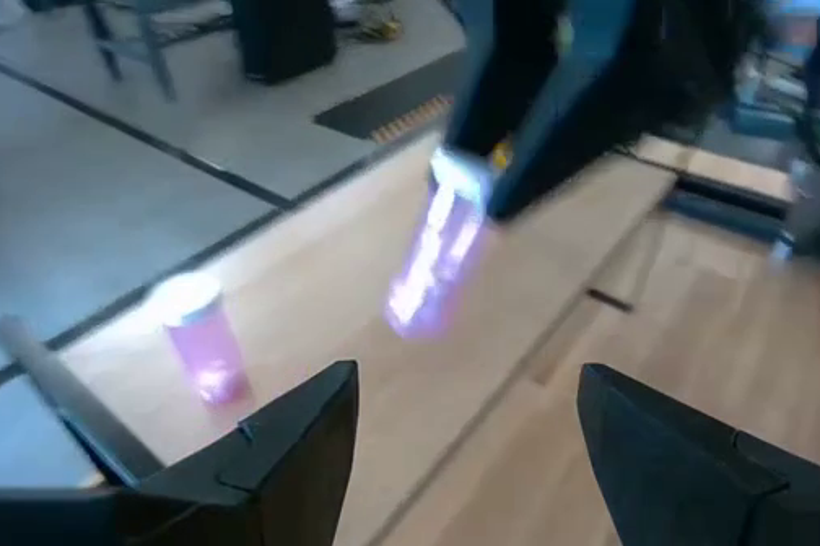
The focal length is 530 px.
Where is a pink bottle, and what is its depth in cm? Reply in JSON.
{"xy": [184, 301], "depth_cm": 21.4}
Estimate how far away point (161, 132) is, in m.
2.76
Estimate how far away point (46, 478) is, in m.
1.31
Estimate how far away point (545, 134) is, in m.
0.16
